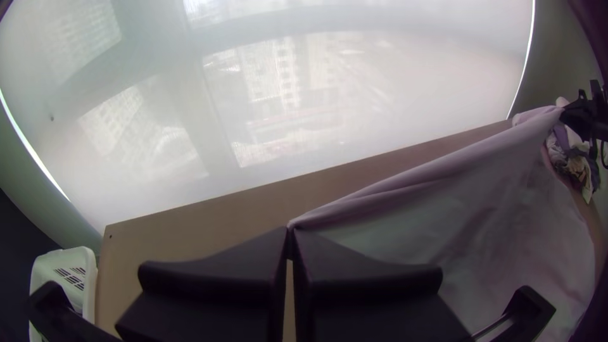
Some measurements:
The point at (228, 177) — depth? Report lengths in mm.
543 millimetres.
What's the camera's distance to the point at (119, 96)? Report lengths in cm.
34.6 centimetres.
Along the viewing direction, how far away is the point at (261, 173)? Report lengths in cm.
55.3 centimetres.
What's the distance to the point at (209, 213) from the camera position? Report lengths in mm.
280 millimetres.
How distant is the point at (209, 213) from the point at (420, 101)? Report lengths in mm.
582 millimetres.
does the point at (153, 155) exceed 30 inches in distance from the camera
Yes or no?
No.
